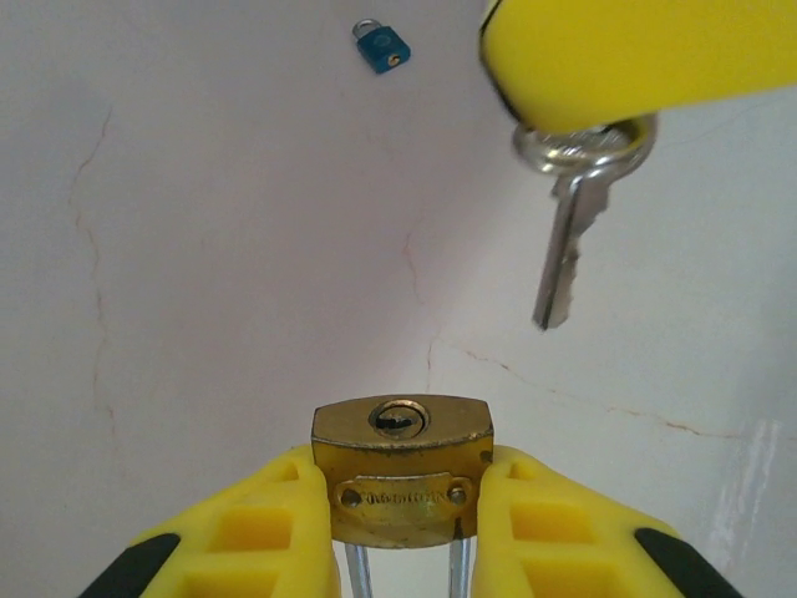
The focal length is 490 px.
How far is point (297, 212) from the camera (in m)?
0.27
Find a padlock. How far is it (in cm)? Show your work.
Location: (380, 44)
Opposite edges: (364, 56), (394, 30)
Size in pixels = √((394 − 364)² + (56 − 30)²) = 40 px
Physical size ≈ 2.4 cm
Distance = focal length × physical size / size in pixels = 490 × 2.4 / 40 = 29.4 cm
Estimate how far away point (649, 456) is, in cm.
20.1
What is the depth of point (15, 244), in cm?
27.9
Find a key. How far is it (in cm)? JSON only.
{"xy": [590, 158], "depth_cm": 6.2}
